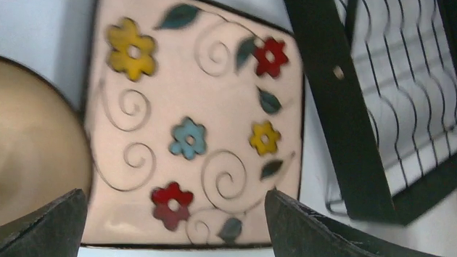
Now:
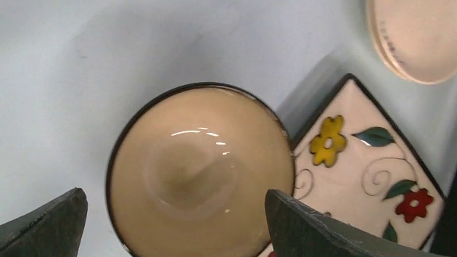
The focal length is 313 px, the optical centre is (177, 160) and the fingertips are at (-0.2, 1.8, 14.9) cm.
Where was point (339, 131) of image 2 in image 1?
[138, 33]
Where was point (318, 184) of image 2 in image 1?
[154, 98]
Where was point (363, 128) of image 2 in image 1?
[160, 16]
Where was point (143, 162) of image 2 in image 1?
out of view
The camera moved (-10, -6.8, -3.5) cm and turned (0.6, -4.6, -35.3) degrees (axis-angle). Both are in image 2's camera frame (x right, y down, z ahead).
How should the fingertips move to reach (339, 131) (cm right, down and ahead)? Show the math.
Match in image 1: (138, 33)
Lens distortion: small
Corrected for the turn = (138, 33) rotated by (-0.6, 4.6, 35.3) degrees = (241, 45)
Shift in x = 241 - 339 = -98 px
Pixels from centre = 241 - 177 = 64 px
Depth = (focal length · move right - pixels from centre · move ahead) / shift = (313 · (-10) - 64 · (-3.5)) / (-98) = (-3130 - (-224)) / (-98) = -2906 / (-98) = 29.7 cm
Right of the camera = (x - centre x) · depth / focal length = (339 - 177) · 29.7 / 313 = 15.4 cm
Down from the camera = (y - centre y) · depth / focal length = (131 - 160) · 29.7 / 313 = -2.8 cm
From the fingertips = (right, down, depth) - fingertips = (15.4, -2.8, 29.7) - (-0.2, 1.8, 14.9) = (15.6, -4.6, 14.8) cm
Would the fingertips close on that exact spot? no
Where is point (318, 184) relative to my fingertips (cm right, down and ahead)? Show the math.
Match in image 1: (154, 98)
Lens distortion: small
Corrected for the turn = (154, 98) rotated by (-0.6, 4.6, 35.3) degrees = (217, 107)
Shift in x = 217 - 318 = -101 px
Pixels from centre = 217 - 177 = 40 px
Depth = (focal length · move right - pixels from centre · move ahead) / shift = (313 · (-10) - 40 · (-3.5)) / (-101) = (-3130 - (-140)) / (-101) = -2990 / (-101) = 29.6 cm
Right of the camera = (x - centre x) · depth / focal length = (318 - 177) · 29.6 / 313 = 13.3 cm
Down from the camera = (y - centre y) · depth / focal length = (184 - 160) · 29.6 / 313 = 2.3 cm
From the fingertips = (right, down, depth) - fingertips = (13.3, 2.3, 29.6) - (-0.2, 1.8, 14.9) = (13.5, 0.5, 14.7) cm
Would the fingertips close on that exact spot? no
